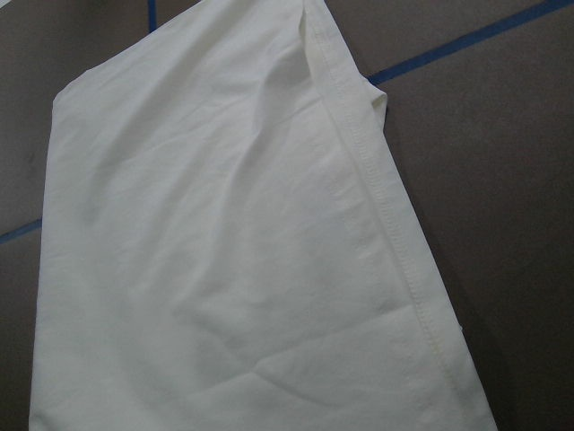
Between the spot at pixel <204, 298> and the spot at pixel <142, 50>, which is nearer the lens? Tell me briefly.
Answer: The spot at pixel <204, 298>, by the look of it.
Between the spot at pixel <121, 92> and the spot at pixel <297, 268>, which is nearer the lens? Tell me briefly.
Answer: The spot at pixel <297, 268>, by the look of it.
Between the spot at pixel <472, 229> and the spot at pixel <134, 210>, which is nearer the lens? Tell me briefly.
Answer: The spot at pixel <472, 229>, by the look of it.
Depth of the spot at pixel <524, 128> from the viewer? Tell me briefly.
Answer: 25.4 centimetres from the camera.
